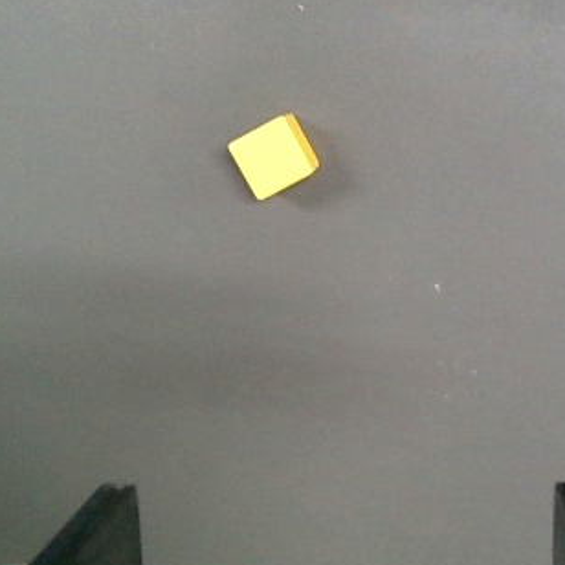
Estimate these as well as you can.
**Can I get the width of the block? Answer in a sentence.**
The true width of the block is 5.5 cm.

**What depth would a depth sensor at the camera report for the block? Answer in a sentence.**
From the lens, the block is about 54.6 cm away.

